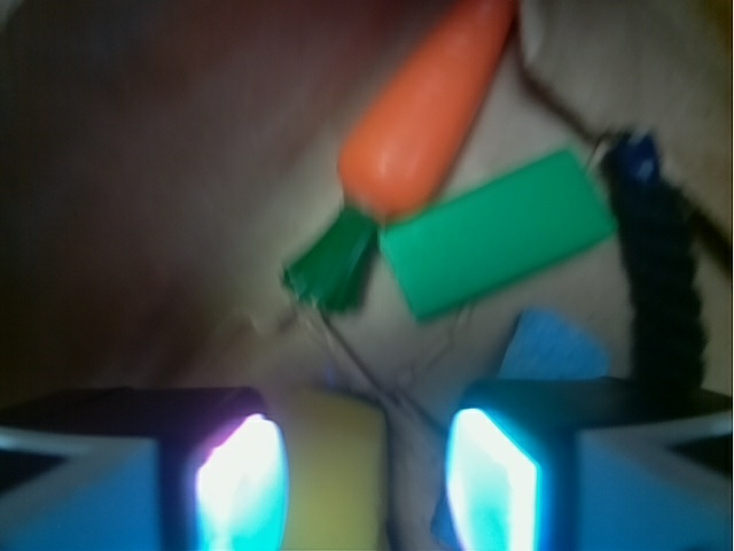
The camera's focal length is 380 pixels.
Q: Grasp planning: width of the green sponge?
A: around 2.7 centimetres
Q: What's the overall length of the green sponge?
A: around 6.0 centimetres
